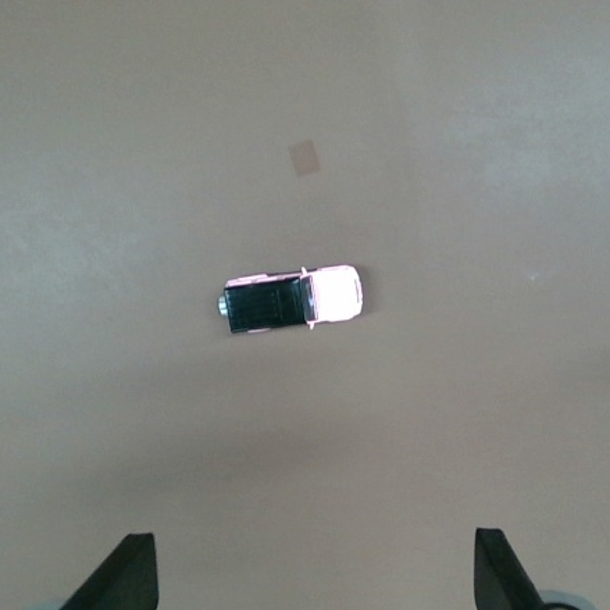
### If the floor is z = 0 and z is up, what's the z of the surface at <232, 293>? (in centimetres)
3.3

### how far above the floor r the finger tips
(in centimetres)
37.5

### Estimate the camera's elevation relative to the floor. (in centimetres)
52.4

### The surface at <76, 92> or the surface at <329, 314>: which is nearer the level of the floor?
surface at <76, 92>

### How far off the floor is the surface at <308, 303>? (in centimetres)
3.1

